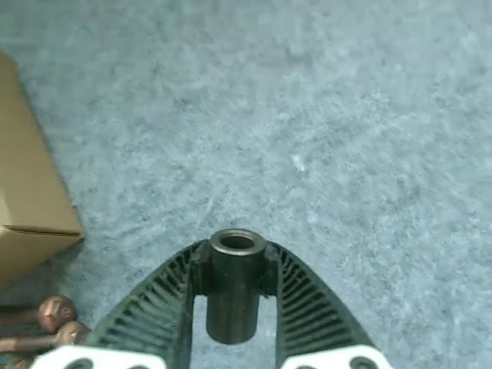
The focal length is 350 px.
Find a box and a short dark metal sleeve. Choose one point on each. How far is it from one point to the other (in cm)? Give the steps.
Box: at (40, 224), depth ≈ 18.0 cm
Short dark metal sleeve: at (233, 313), depth ≈ 11.4 cm
Gap in the image plane ≈ 10.6 cm
Depth gap = 18.0 - 11.4 = 6.6 cm
Total distance = √(gap in the image plane² + depth gap²) = √(10.6² + 6.6²) = 12.5 cm
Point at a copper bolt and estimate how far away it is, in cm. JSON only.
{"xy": [74, 334], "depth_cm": 18.7}
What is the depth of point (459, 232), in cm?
16.5
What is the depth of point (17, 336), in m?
0.204
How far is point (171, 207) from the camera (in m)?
0.201
